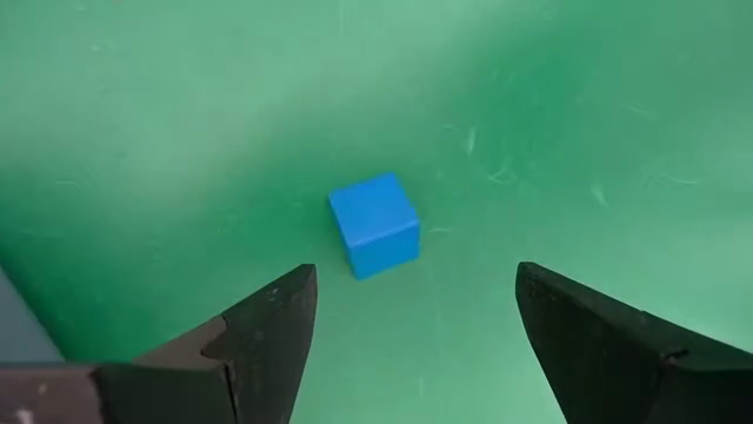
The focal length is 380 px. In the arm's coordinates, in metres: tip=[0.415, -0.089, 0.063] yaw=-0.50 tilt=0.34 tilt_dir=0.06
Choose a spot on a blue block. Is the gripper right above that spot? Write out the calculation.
Blue block: pixel (374, 213)
Going straight down, the gripper lands at: (376, 248)
Gap right in the picture ≈ 0.001 m
Gap up in the picture ≈ 0.012 m
Picture right, in the arm's axes = (cos(yaw), sin(yaw)) = (cos(-0.50), sin(-0.50)) = (0.878, -0.479)
Picture up, in the arm's axes = (-sin(yaw), cos(yaw)) = (0.479, 0.878)
Move = gap right * picture right + gap up * picture up = 0.001 * (0.878, -0.479) + 0.012 * (0.479, 0.878) = (0.007, 0.010) m
Goal = tip + move = (0.415, -0.089) + (0.007, 0.010) = (0.422, -0.079) m
Distance to move = sqrt(0.007^2 + 0.010^2) = 0.012 m
Lined up (within 0.02 m)? 0.012 < 0.02, so yes
